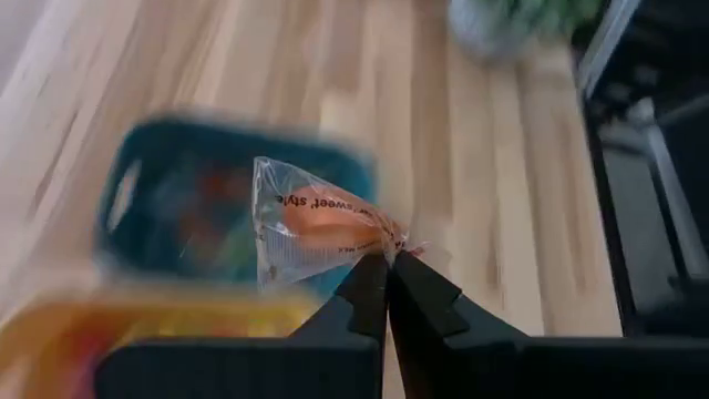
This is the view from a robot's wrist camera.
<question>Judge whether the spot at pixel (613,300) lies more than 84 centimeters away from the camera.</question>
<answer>No</answer>
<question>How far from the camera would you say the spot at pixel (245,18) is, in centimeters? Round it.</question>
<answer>32 centimeters</answer>
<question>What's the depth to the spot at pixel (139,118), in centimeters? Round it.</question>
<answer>26 centimeters</answer>
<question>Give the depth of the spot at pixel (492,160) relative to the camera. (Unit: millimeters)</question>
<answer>356 millimeters</answer>
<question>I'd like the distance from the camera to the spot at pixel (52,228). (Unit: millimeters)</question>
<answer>227 millimeters</answer>
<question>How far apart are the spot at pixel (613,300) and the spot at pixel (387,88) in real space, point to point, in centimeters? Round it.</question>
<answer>31 centimeters</answer>
